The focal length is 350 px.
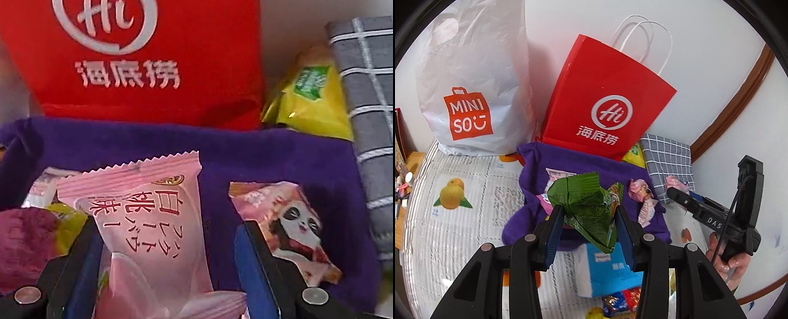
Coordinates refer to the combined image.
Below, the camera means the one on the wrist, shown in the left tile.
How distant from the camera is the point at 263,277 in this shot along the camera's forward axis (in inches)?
3.52

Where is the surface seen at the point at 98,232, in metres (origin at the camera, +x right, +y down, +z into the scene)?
(-0.030, 0.023, 0.104)

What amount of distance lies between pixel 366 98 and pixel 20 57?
312mm

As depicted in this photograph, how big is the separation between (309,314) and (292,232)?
0.463 feet

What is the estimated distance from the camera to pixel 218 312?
0.100m

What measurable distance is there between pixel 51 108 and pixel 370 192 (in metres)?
0.308

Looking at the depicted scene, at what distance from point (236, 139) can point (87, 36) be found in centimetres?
15.1

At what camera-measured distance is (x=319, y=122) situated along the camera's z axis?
0.960 feet

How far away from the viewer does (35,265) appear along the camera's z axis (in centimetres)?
21.5

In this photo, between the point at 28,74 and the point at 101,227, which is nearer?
the point at 101,227

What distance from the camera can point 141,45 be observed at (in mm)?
256

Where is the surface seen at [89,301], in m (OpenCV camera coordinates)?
(-0.028, 0.039, 0.086)

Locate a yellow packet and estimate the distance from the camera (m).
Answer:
(313, 100), 0.298 m

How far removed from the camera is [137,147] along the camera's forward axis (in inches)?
12.89

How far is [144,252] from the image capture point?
0.096 meters

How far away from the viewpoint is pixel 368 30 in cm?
28.7

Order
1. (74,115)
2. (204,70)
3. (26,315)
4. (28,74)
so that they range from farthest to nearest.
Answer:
(74,115) > (28,74) > (204,70) > (26,315)

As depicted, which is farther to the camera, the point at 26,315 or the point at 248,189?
the point at 248,189

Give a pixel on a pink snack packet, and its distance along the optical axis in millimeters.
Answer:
(148, 237), 99 millimeters

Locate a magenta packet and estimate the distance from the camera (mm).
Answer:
(23, 248), 220 mm
